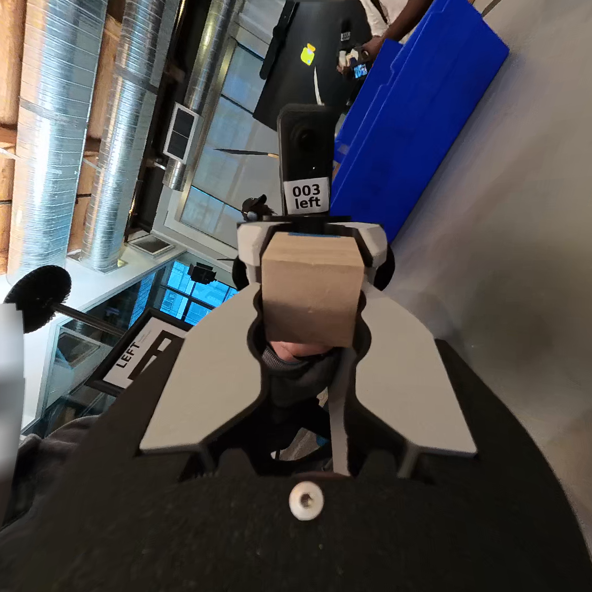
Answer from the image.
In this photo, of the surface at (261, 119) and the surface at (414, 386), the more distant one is the surface at (261, 119).
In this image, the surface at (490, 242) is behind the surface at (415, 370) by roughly 0.129 m.
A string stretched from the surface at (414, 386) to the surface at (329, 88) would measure 4.159 m.
